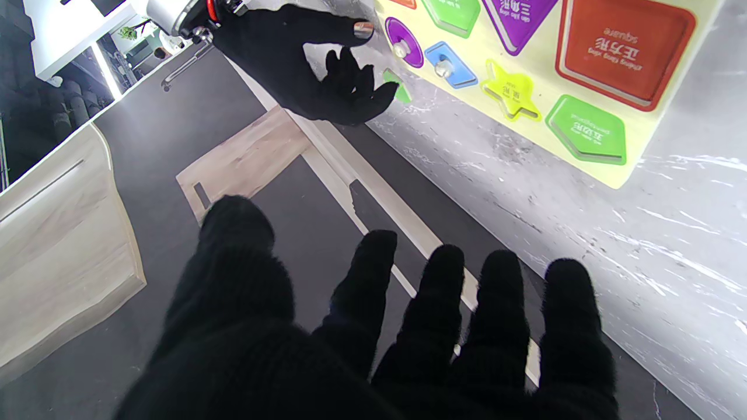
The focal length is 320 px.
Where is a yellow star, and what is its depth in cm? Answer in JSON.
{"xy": [506, 88], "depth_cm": 20.9}
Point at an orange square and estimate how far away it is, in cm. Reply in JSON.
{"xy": [623, 37], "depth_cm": 12.6}
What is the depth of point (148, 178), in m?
0.829
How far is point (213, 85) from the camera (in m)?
0.898
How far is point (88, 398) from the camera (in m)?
0.649
